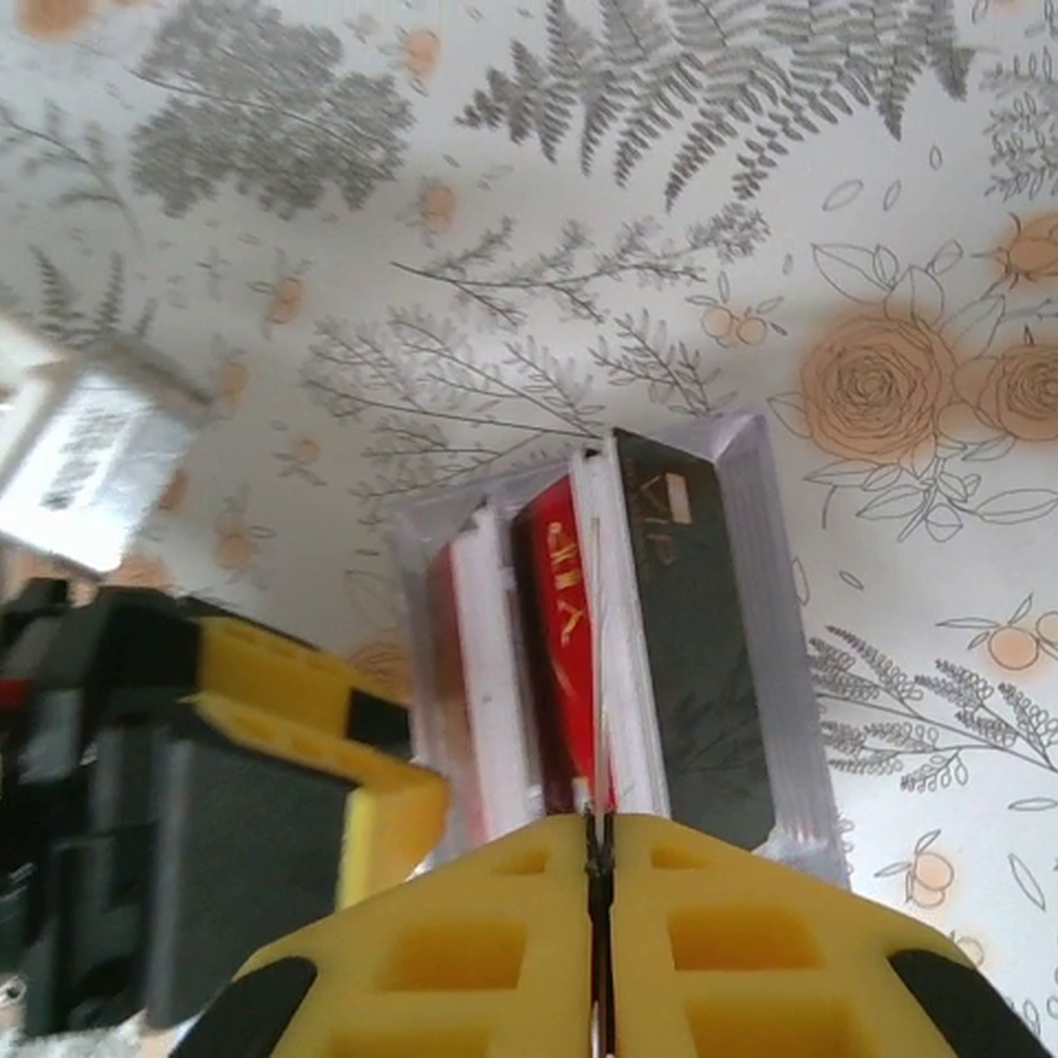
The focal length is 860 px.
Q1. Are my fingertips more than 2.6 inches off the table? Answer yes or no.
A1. Yes.

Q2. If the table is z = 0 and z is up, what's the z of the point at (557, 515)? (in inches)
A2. 1.9 inches.

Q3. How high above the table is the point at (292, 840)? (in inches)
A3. 3.8 inches.

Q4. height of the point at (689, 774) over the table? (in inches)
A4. 2.9 inches.

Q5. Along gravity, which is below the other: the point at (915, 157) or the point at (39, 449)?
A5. The point at (915, 157).

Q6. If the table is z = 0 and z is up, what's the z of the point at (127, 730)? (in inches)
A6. 4.5 inches.

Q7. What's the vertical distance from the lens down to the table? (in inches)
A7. 9.5 inches.

